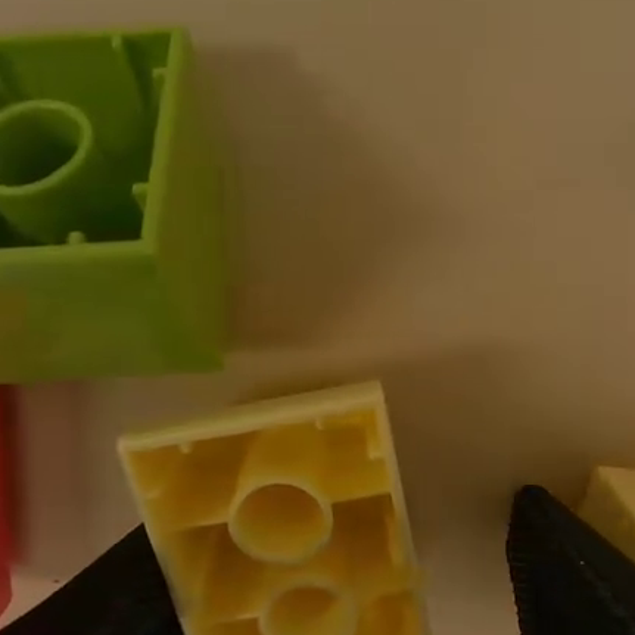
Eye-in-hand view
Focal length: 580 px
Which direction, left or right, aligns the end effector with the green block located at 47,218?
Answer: left
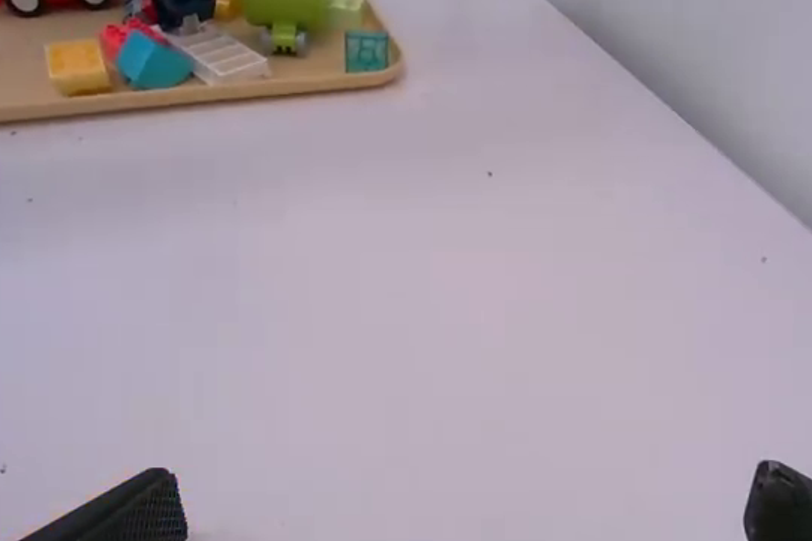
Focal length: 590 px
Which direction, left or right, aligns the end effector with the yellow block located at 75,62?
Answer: left
